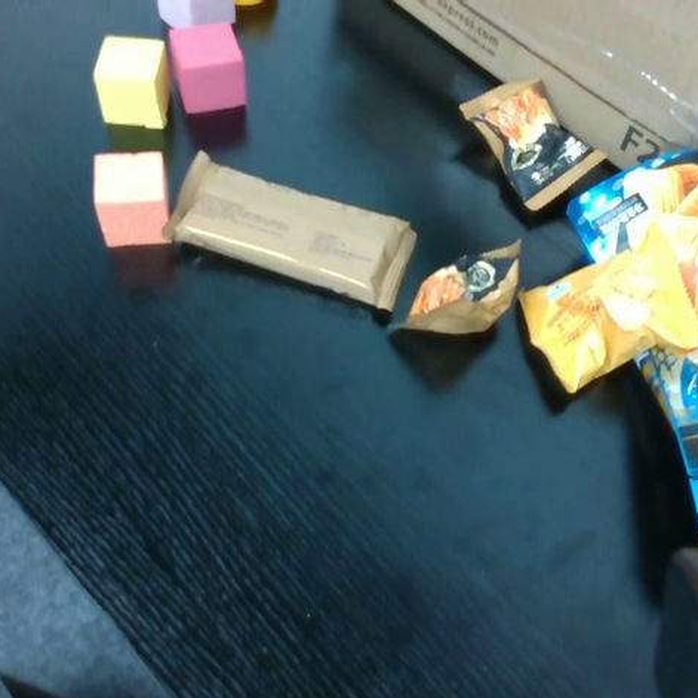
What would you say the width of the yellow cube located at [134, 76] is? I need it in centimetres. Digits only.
4.8
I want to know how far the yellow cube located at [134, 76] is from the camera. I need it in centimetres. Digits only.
52.6
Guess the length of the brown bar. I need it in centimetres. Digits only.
13.4
